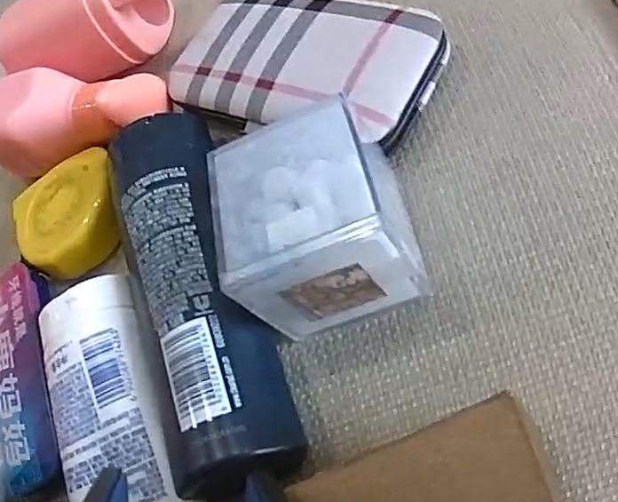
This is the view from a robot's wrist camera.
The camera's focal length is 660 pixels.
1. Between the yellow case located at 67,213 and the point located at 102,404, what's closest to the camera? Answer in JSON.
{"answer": "point located at 102,404"}
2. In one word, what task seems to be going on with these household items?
Sorting
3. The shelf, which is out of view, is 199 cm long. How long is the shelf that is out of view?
199 cm
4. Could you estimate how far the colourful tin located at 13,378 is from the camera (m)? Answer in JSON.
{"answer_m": 0.226}
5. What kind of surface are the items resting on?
They are resting on a beige woven-textured surface.
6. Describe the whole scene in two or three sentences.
Several small household items are grouped together, including a dark bottle, a white container with a barcode, pink containers, a round yellow item and a plaid case. A clear box with white contents leans on the dark bottle, and a brown flat piece lies at the bottom edge.
